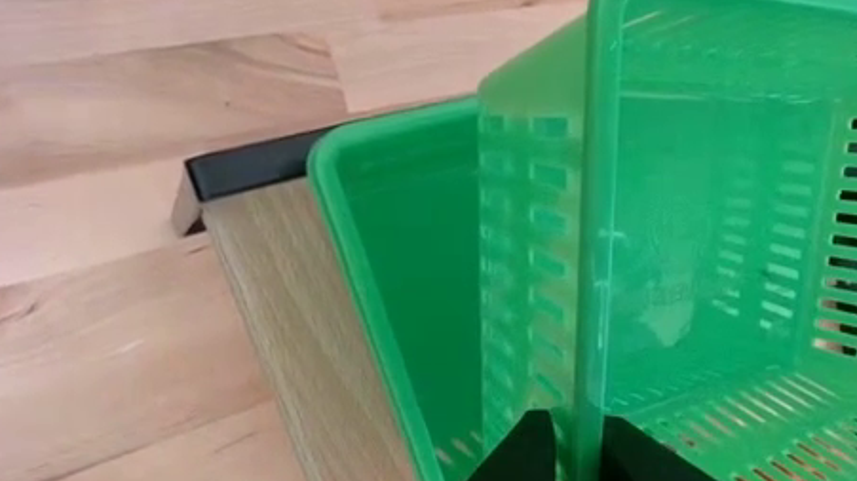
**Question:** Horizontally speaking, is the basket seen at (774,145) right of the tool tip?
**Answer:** Yes.

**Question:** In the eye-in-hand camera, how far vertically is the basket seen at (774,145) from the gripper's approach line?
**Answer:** Up by 40 mm.

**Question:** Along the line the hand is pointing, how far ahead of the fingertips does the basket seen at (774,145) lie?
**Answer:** Roughly 122 mm.

